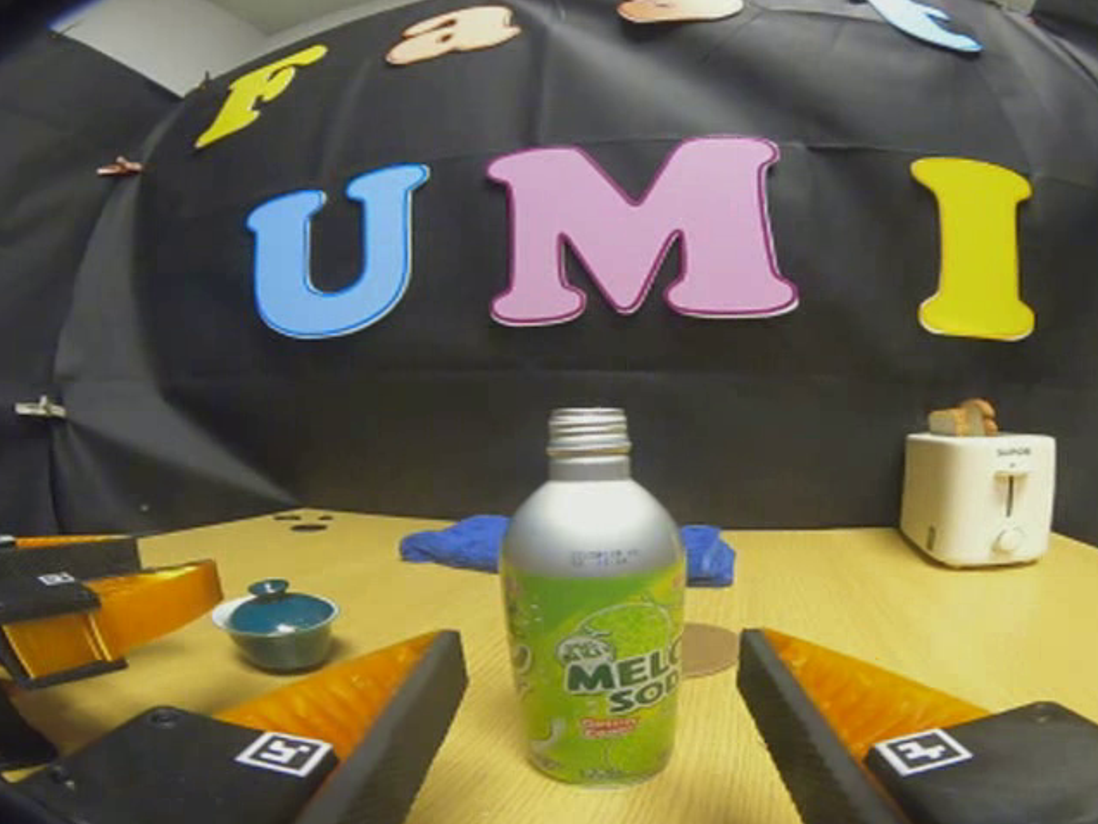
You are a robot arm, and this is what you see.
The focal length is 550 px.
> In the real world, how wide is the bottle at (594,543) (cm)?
About 6.2 centimeters, judging by the image.
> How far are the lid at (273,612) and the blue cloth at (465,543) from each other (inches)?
Somewhere around 12.0 inches.
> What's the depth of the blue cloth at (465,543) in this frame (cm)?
Its depth is about 59.2 centimeters.
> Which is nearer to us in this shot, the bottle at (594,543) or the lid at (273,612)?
The bottle is closer to the camera.
